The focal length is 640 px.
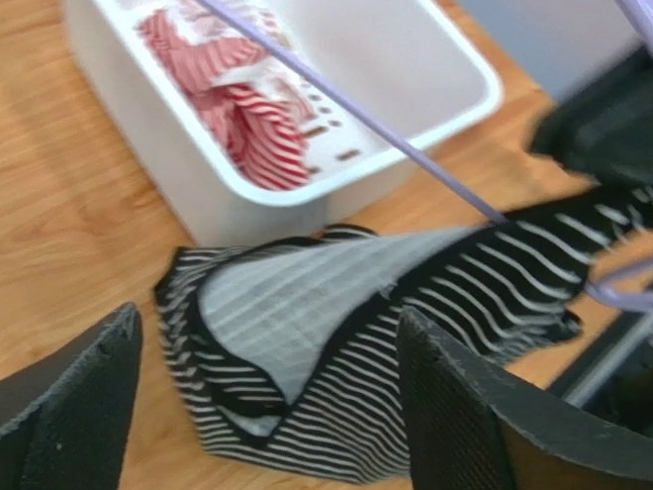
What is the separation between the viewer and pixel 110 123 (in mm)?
605

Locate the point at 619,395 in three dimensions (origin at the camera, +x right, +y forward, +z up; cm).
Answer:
(27.4, 62.8, -14.1)

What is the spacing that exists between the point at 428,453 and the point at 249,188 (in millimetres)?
315

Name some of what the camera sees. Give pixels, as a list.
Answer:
- hanger (379, 127)

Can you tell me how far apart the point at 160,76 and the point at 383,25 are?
265mm

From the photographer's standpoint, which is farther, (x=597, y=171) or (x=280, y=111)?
(x=280, y=111)

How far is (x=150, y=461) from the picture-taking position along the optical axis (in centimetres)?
47.6

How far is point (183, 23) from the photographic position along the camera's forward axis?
50.8 centimetres

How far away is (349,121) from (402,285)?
436mm

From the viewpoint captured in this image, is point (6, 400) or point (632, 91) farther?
point (632, 91)

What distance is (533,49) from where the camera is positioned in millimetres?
868

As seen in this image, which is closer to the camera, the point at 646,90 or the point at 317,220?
the point at 646,90

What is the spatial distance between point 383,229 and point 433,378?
0.544 metres

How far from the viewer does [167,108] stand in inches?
16.97

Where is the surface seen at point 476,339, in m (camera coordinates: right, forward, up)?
(0.058, 0.259, -0.037)

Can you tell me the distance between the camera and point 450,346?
121 millimetres

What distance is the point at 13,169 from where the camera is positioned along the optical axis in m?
0.547

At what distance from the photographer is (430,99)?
606 mm
